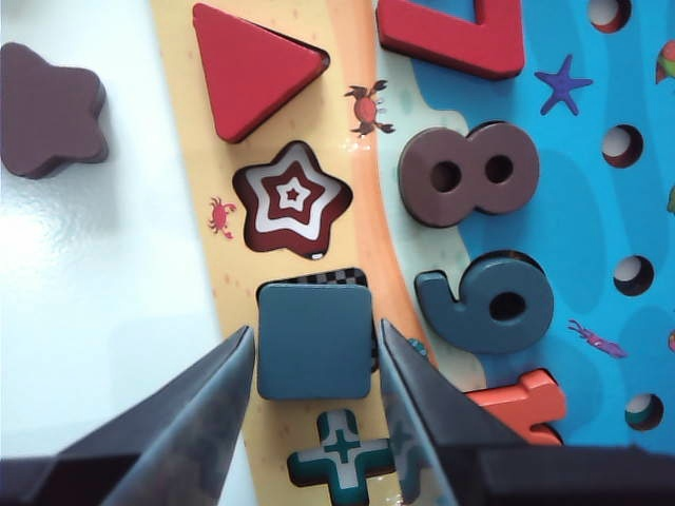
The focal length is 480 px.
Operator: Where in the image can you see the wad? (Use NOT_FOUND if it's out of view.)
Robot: NOT_FOUND
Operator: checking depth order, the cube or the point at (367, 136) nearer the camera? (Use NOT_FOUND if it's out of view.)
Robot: The cube
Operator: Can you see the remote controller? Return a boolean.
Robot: False
